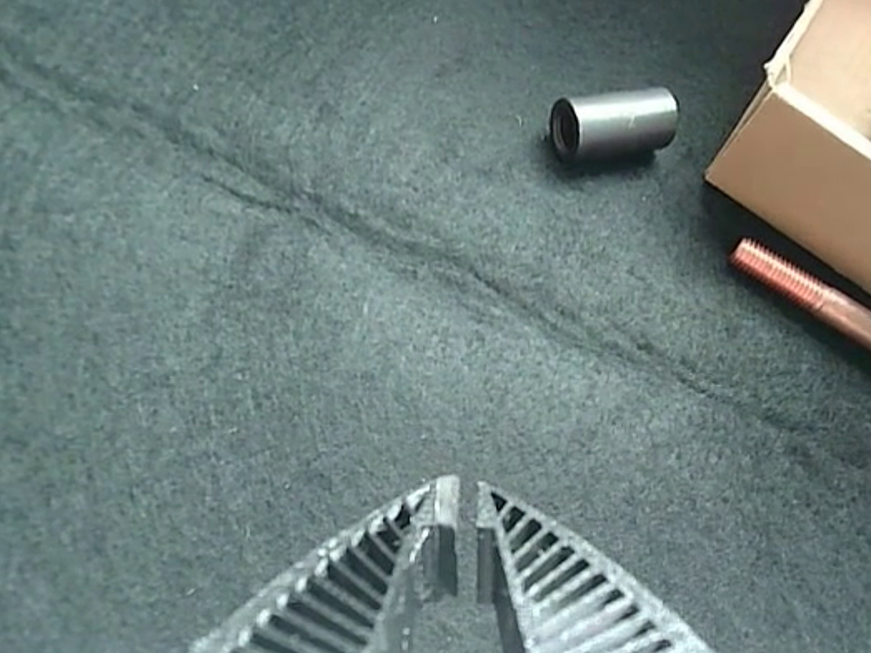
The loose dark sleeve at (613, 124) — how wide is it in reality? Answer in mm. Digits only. 20
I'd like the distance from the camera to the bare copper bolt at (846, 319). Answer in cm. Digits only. 22.3
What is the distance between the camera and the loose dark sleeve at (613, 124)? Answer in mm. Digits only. 215
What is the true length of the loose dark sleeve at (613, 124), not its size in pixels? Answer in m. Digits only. 0.038
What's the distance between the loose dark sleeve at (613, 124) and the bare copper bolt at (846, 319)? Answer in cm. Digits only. 8.9
